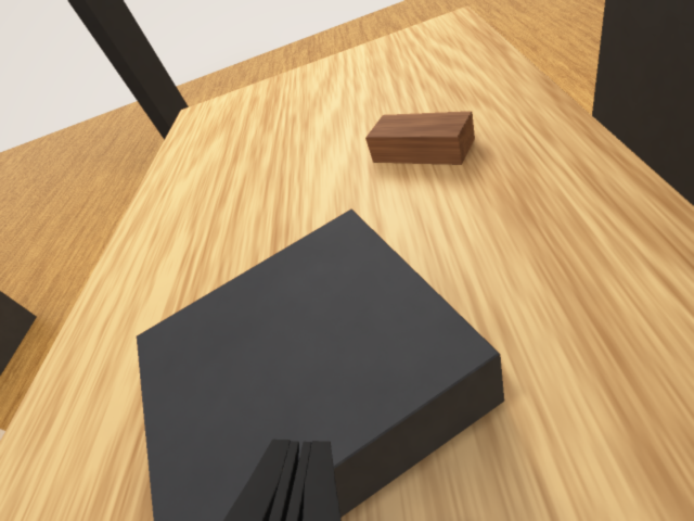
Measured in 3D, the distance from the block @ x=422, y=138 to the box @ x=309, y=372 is 0.26 m.
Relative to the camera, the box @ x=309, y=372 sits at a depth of 0.22 m.
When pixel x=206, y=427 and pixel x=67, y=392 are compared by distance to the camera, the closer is pixel x=206, y=427.
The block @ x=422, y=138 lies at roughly 0.39 m from the camera.
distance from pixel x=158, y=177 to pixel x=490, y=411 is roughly 0.55 m
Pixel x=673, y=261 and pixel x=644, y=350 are 0.07 m apart.
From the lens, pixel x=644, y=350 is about 0.22 m away.
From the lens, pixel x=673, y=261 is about 0.26 m away.
